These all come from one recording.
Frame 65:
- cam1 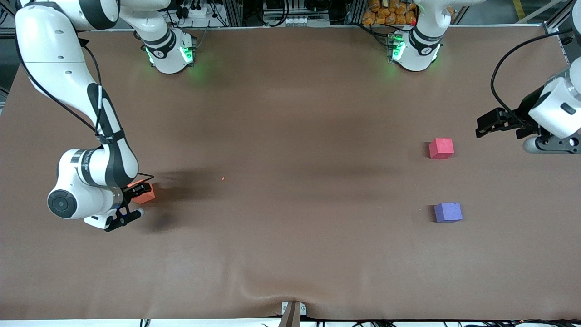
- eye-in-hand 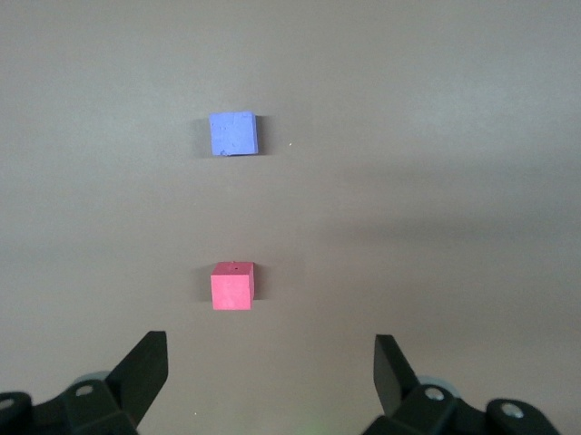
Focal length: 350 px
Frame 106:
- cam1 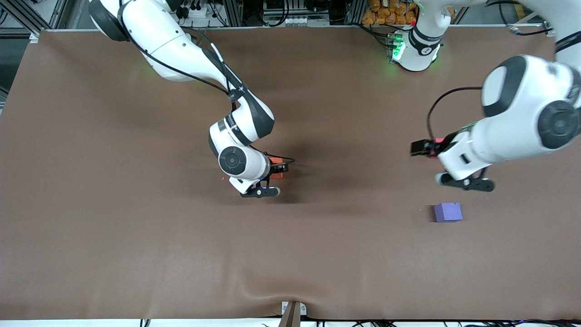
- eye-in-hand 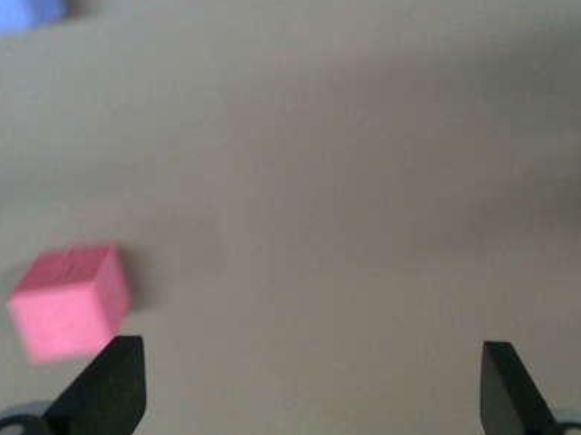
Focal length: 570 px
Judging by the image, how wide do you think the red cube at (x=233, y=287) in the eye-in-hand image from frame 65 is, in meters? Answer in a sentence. The red cube at (x=233, y=287) in the eye-in-hand image from frame 65 is approximately 0.068 m in width.
